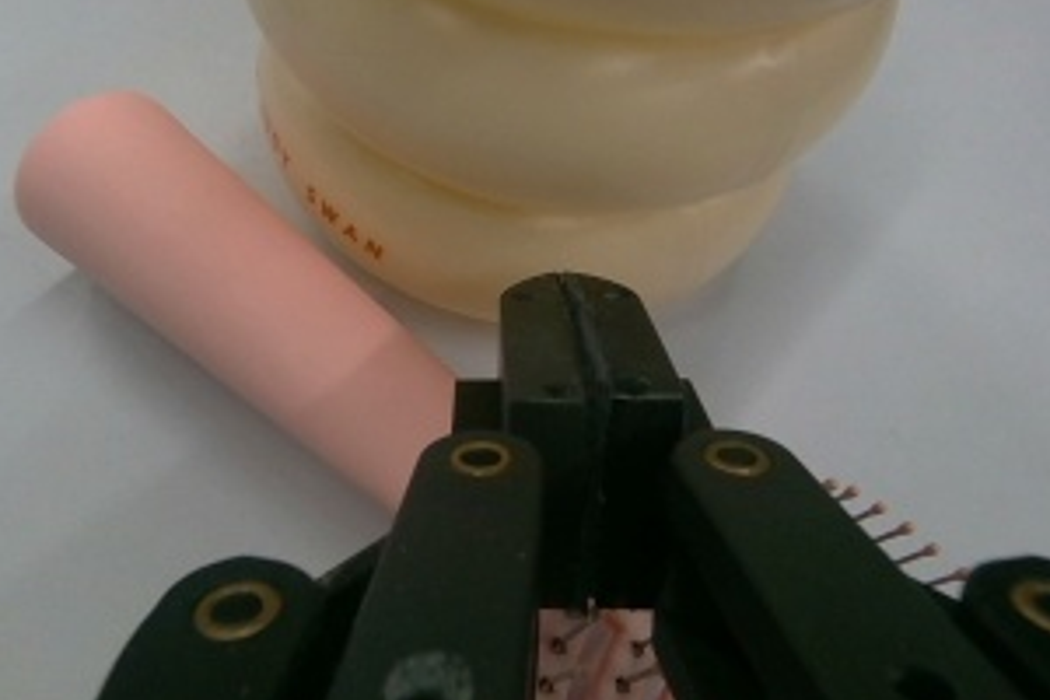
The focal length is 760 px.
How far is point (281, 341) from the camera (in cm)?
11.6
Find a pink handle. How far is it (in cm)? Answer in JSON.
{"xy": [215, 285], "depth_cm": 11.6}
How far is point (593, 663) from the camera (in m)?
0.091
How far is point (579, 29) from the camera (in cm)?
8.6
